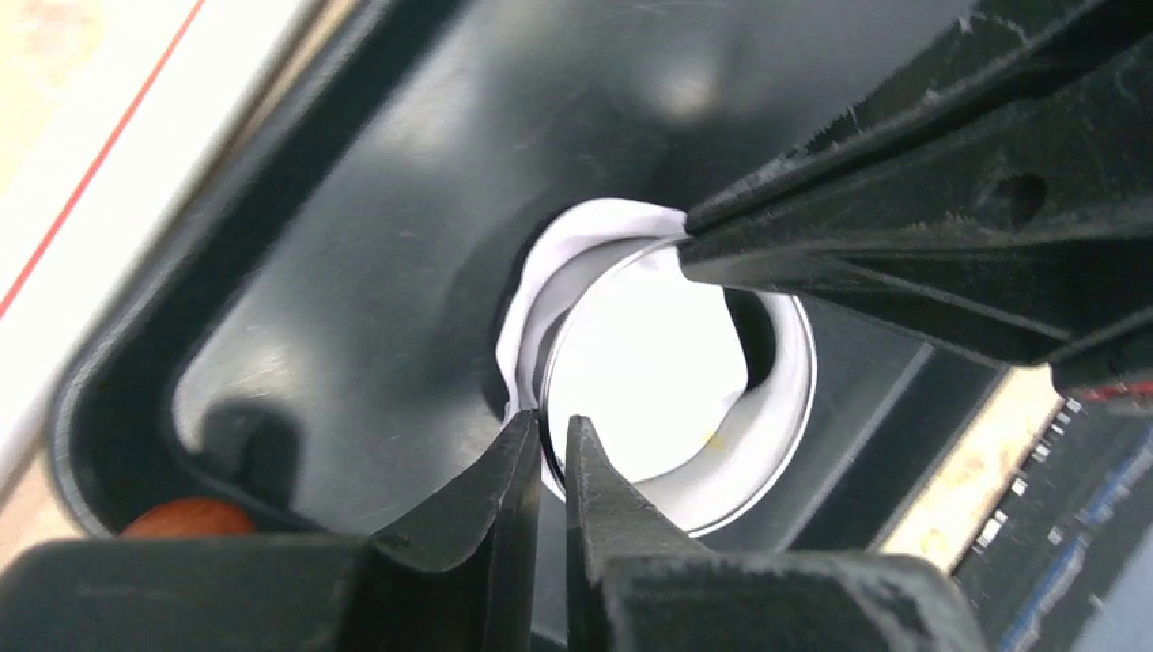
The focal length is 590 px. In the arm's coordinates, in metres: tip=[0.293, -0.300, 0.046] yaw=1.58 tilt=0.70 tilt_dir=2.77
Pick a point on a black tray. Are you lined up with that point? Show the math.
Black tray: at (473, 114)
Spot straight below the gripper: (547, 418)
Offset right in the picture ~ -0.014 m
Offset up in the picture ~ 0.079 m
Picture right, in the arm's axes = (cos(yaw), sin(yaw)) = (cos(1.58), sin(1.58)) = (-0.009, 1.000)
Picture up, in the arm's axes = (-sin(yaw), cos(yaw)) = (-1.000, -0.009)
Move = offset right * picture right + offset up * picture up = -0.014 * (-0.009, 1.000) + 0.079 * (-1.000, -0.009) = (-0.079, -0.015) m
Goal = tip + move = (0.293, -0.300) + (-0.079, -0.015) = (0.214, -0.315) m
Length of the move = sqrt((-0.079)**2 + (-0.015)**2) = 0.080 m
Lined up (within 0.02 m)? 0.080 >= 0.02, so no
